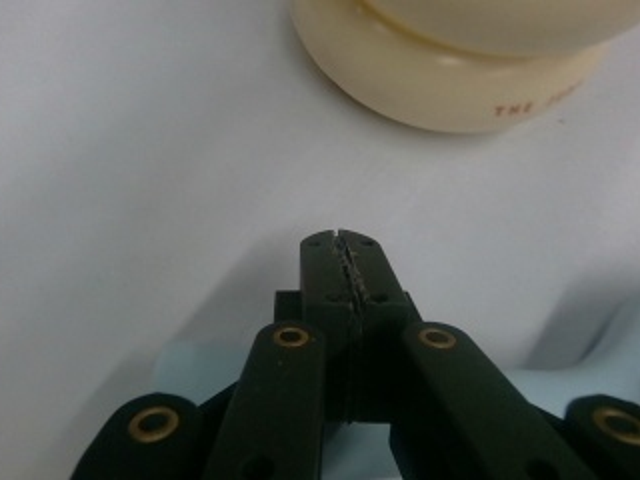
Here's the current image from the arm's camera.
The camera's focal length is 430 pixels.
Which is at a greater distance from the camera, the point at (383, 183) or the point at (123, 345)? point at (383, 183)
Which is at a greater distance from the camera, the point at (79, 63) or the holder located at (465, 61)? point at (79, 63)
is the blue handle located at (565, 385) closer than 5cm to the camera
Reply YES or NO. NO
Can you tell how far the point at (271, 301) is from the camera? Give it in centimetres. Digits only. 11.6
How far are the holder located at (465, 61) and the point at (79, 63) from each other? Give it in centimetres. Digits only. 11.6
